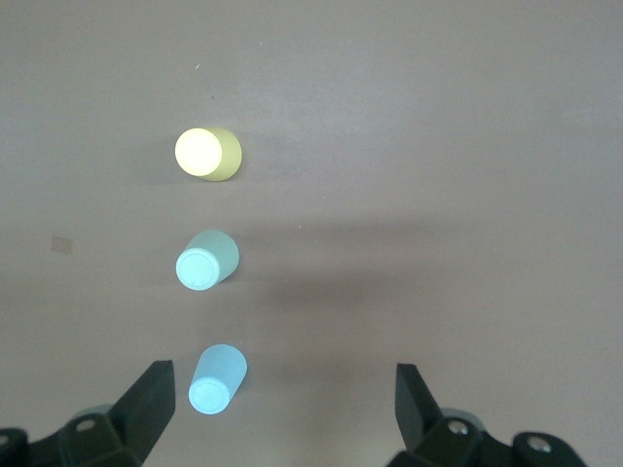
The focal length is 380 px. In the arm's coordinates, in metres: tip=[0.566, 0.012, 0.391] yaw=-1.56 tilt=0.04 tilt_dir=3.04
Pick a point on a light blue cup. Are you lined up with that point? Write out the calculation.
Light blue cup: pixel (221, 367)
Where the gripper would land: (305, 234)
Gap right in the image: about -0.122 m
Gap up in the image: about -0.183 m
Image right, in the arm's axes = (cos(yaw), sin(yaw)) = (cos(-1.56), sin(-1.56)) = (0.011, -1.000)
Image up, in the arm's axes = (-sin(yaw), cos(yaw)) = (1.000, 0.011)
Move = gap right * image right + gap up * image up = -0.122 * (0.011, -1.000) + (-0.183) * (1.000, 0.011) = (-0.184, 0.120) m
Target = tip + move = (0.566, 0.012) + (-0.184, 0.120) = (0.382, 0.132) m
Length of the move = sqrt((-0.184)^2 + 0.120^2) = 0.220 m
Lined up (within 0.02 m)? 0.220 >= 0.02, so no
